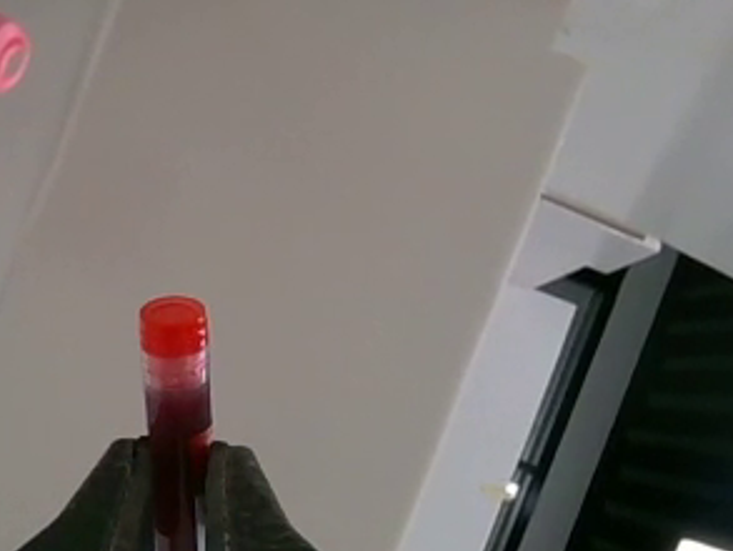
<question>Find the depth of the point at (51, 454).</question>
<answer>79.7 centimetres</answer>
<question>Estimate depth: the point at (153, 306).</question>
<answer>13.3 centimetres</answer>
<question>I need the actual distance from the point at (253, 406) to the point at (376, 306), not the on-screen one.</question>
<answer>13.5 centimetres</answer>
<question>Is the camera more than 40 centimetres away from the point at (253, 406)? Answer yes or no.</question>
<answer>yes</answer>
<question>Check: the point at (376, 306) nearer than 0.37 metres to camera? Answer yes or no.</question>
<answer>no</answer>
